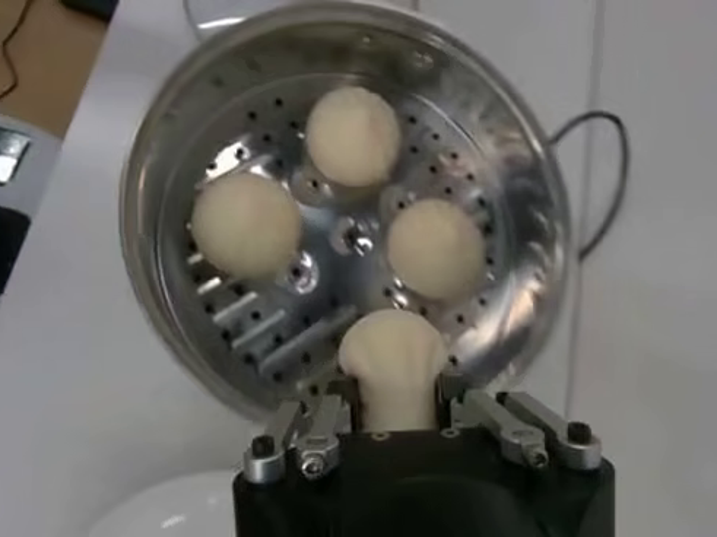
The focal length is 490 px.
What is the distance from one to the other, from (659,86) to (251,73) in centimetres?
57.6

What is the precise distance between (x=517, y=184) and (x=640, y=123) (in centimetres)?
39.6

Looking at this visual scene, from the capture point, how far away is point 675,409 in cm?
54.5

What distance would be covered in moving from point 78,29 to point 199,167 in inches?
52.36

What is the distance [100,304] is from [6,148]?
80.1cm

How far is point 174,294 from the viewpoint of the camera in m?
0.336

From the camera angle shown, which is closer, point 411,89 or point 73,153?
point 411,89

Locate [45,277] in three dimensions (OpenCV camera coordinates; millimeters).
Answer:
(-300, 9, 473)

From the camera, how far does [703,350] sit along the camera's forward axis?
568 millimetres

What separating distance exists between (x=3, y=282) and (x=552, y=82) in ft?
3.379

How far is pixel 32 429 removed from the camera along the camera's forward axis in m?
0.438

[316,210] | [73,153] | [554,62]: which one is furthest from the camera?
[554,62]

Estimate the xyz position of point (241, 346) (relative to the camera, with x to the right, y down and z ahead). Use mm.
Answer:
(-83, 56, 348)

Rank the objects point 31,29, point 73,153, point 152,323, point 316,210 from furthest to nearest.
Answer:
1. point 31,29
2. point 73,153
3. point 316,210
4. point 152,323

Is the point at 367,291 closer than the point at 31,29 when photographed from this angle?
Yes

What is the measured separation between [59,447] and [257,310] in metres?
0.249

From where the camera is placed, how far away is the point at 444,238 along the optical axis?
0.332m

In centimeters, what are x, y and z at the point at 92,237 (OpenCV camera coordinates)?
(-26.5, -3.1, 49.0)

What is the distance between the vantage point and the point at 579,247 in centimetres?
57.3

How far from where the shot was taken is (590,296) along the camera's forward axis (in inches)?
22.23

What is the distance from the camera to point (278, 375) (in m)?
0.346

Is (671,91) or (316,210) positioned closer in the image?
(316,210)

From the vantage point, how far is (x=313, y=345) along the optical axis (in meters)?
0.353
